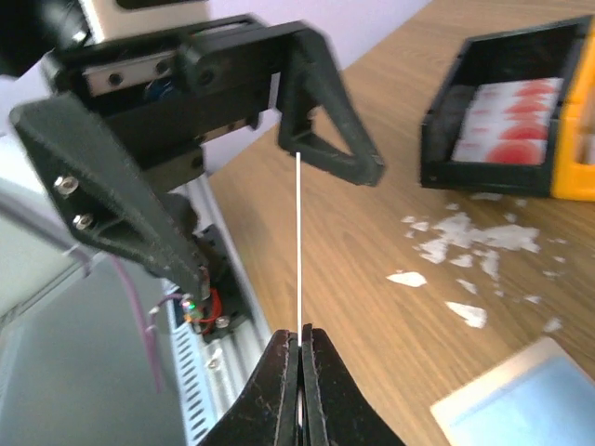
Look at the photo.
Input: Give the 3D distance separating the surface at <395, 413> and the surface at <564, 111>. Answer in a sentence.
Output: The surface at <564, 111> lies at a distance from the surface at <395, 413> of about 27.8 cm.
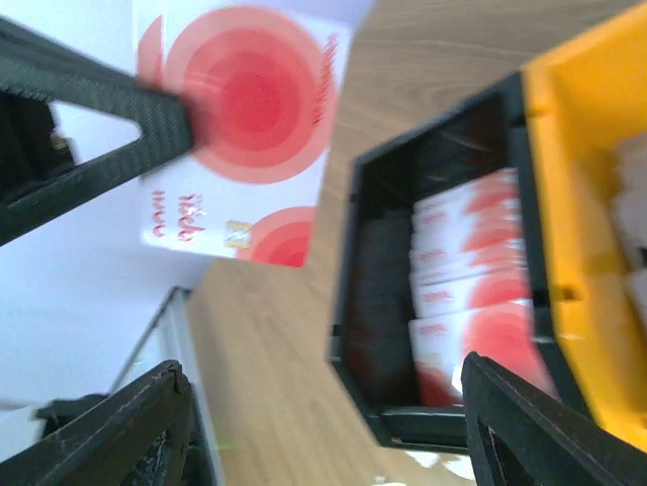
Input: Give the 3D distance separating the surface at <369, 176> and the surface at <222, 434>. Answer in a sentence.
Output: The surface at <222, 434> lies at a distance from the surface at <369, 176> of about 30.5 cm.
